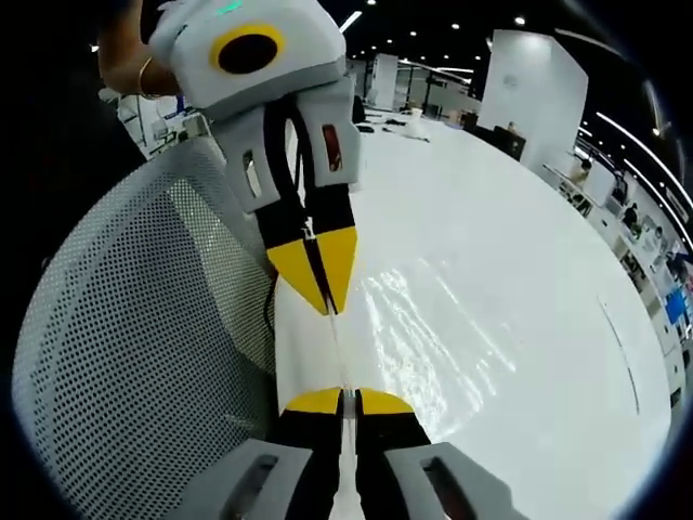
<question>How far does the camera sit from the spot at 230,248?</question>
<answer>19.8 centimetres</answer>
<question>Distance from camera: which is greater, the spot at 299,372 or the spot at 470,101?</question>
<answer>the spot at 470,101</answer>
<question>Work out how far the spot at 427,122 is from the camera's viewpoint.</question>
<answer>113.6 centimetres</answer>
